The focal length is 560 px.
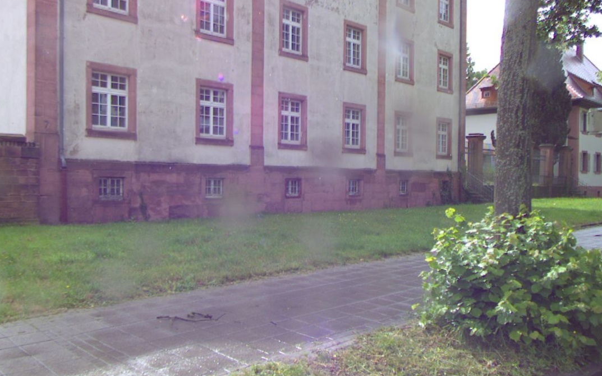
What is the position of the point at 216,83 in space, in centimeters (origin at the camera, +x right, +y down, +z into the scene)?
(-282, -333, 1821)

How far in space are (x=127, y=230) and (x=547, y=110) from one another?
36.6m

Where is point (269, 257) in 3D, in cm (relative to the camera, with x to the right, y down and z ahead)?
(-50, 105, 871)

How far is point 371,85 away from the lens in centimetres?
2449

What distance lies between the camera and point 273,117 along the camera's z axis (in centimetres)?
2017

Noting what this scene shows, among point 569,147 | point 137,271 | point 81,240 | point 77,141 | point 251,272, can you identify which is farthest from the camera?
point 569,147

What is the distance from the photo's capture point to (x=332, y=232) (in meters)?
12.2

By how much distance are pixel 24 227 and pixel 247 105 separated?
945 cm

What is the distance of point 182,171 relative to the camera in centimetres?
1721

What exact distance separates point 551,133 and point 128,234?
37.5 metres

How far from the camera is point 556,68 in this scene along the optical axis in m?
41.1

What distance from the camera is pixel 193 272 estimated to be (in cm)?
748

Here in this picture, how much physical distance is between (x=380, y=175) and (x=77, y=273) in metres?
19.1

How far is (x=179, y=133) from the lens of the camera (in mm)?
17173

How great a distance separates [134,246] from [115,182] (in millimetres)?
7342

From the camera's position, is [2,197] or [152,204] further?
[152,204]

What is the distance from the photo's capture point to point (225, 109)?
1870 centimetres

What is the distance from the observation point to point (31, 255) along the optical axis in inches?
312

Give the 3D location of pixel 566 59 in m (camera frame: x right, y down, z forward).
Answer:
(18.87, -8.85, 41.83)

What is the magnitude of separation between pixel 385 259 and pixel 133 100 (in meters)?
9.65

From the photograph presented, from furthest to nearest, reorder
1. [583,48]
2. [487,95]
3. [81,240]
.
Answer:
[583,48] > [487,95] > [81,240]

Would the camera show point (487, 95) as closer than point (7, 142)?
No
